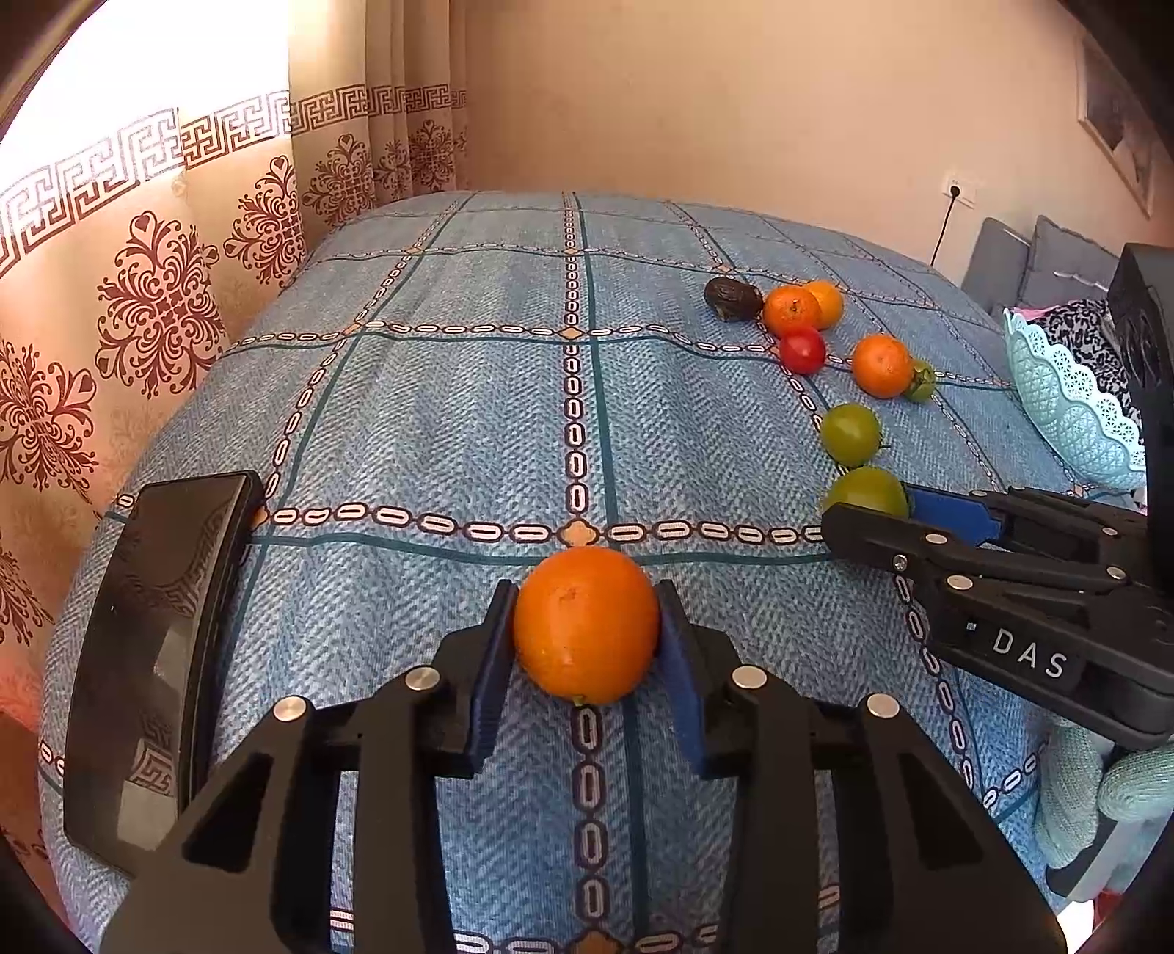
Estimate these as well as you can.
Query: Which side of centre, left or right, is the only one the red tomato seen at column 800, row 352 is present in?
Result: Right
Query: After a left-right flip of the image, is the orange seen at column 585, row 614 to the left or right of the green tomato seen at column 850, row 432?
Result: Right
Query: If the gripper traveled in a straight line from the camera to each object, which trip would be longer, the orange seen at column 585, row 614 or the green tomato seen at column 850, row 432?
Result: The green tomato
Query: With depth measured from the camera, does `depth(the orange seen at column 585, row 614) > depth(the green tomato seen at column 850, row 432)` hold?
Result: No
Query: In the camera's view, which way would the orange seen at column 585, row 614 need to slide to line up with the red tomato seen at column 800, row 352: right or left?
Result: Right
